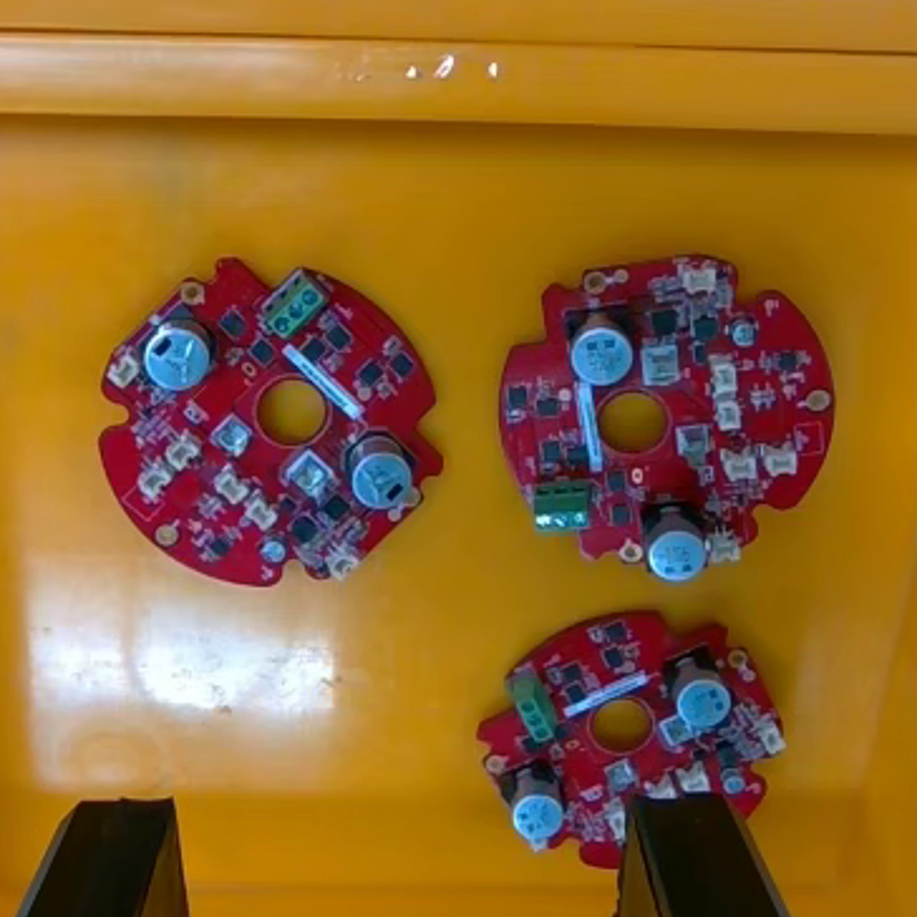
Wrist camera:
Query: How far back from the lens is the circuit board at (192, 454) in cm? Roughly is fine.
Result: ~27 cm
Query: Looking at the picture, what's the actual width of the circuit board at (192, 454) in cm? Roughly is fine.
Result: ~9 cm
